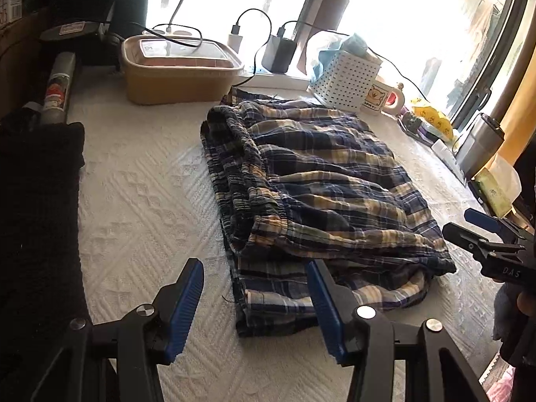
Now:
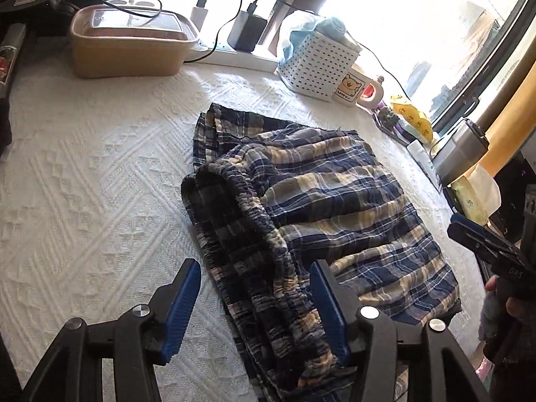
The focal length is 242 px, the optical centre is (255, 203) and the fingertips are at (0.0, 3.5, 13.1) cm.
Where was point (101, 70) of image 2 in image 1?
[156, 97]
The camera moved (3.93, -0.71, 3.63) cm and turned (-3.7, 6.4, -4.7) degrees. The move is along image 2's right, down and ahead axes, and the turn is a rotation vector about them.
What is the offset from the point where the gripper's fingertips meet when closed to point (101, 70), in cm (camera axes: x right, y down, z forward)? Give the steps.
Match in image 1: (156, 97)
Lens distortion: too large to triangulate
Estimated depth ≈ 20.4 cm
Right of the camera ≈ -17.7 cm
Down from the camera ≈ -15.3 cm
Offset = (right, down, depth) - fingertips = (-17.7, -15.3, 20.4) - (0.0, 3.5, 13.1) = (-17.7, -18.8, 7.3) cm
Between the fingers? no
